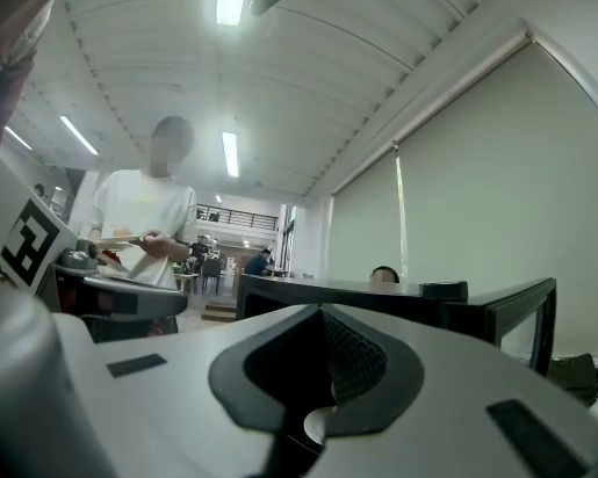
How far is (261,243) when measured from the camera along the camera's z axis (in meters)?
4.619

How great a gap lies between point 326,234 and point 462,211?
2159 mm

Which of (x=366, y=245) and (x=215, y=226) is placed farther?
(x=215, y=226)

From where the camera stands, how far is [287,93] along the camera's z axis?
1.492 metres

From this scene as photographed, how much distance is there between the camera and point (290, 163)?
2.783 metres

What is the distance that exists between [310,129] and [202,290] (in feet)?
12.153

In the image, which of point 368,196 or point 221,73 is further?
point 368,196

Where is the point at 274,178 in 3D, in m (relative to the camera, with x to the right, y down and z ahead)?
(-0.493, -1.184, 3.332)

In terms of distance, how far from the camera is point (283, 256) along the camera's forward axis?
452.3 centimetres

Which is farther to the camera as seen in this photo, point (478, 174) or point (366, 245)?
point (366, 245)

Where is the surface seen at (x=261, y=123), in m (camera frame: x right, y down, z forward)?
(-0.505, -1.445, 1.962)

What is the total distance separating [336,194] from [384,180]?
1197 mm

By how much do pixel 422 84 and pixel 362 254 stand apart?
1914mm

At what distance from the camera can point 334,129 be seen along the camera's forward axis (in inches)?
75.95

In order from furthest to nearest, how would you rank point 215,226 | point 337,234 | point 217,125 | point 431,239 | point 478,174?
point 215,226
point 337,234
point 217,125
point 431,239
point 478,174

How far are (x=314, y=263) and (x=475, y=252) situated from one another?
2469mm

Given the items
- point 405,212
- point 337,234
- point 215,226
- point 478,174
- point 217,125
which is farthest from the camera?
point 215,226

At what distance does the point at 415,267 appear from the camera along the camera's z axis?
1338mm

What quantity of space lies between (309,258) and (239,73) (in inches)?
116.18

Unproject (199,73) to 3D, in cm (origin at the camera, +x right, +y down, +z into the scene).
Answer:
(-107.7, -162.0, 124.7)

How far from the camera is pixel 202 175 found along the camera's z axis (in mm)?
3372

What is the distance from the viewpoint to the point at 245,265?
406.1 cm

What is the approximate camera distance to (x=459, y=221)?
965mm
